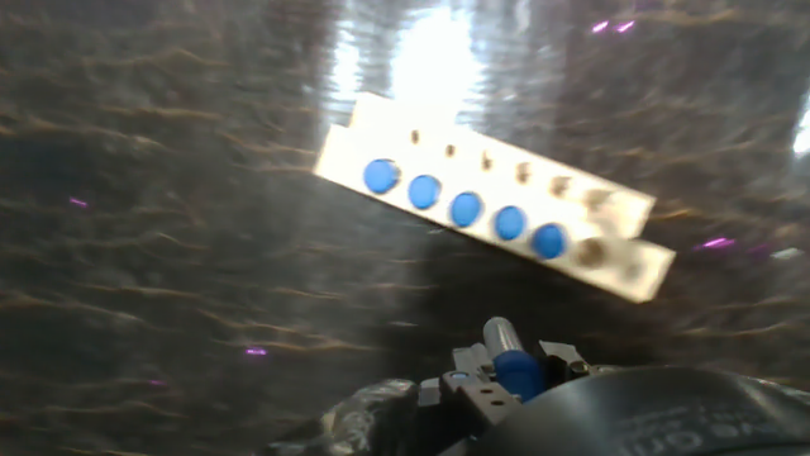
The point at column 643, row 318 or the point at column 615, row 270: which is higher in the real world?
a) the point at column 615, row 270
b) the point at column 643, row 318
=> a
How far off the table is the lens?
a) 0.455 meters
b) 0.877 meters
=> a
